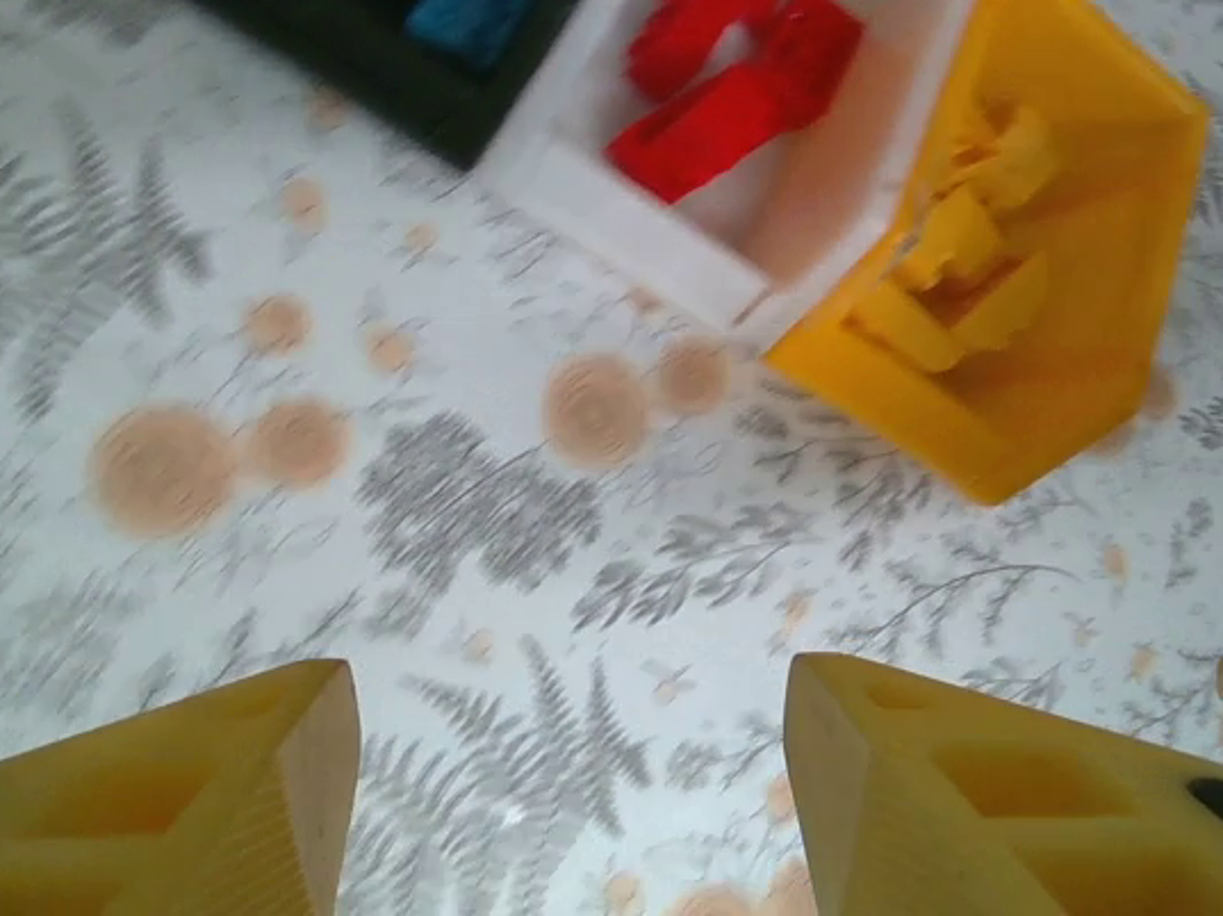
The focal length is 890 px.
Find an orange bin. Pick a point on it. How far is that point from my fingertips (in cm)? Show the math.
Where the fingertips would meet: at (573, 695), depth: about 9.4 cm
Orange bin: at (971, 420), depth: about 33.3 cm
Ahead = object depth - fingertip depth = 33.3 - 9.4 = 23.9 cm
Right of the fingertips: about 15.5 cm
Down from the fingertips: about -1.6 cm
Distance = sqrt(ahead^2 + right^2 + down^2) = sqrt(23.9^2 + 15.5^2 + (-1.6)^2) = 28.5 cm
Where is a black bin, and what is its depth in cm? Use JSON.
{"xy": [326, 39], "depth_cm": 27.1}
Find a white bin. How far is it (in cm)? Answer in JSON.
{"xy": [606, 206], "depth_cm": 29.4}
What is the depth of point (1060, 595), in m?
0.394
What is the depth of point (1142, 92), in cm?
35.1
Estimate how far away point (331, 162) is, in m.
0.305
